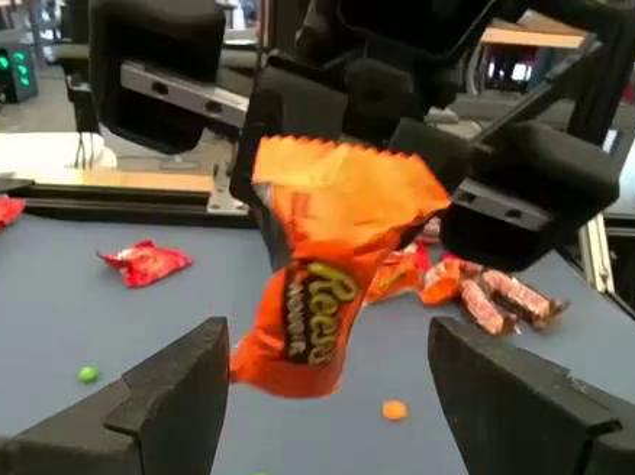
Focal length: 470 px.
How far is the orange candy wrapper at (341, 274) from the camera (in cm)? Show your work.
Actual span ≈ 5.4 cm
Opposite edges: (327, 394), (356, 147)
Apparent span = √((356 - 327)² + (394 - 147)²) = 249 px
Depth = focal length × actual span / apparent span = 470 × 5.4 / 249 = 10.2 cm
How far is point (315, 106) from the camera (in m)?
0.144
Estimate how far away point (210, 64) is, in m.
0.159
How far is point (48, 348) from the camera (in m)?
0.378
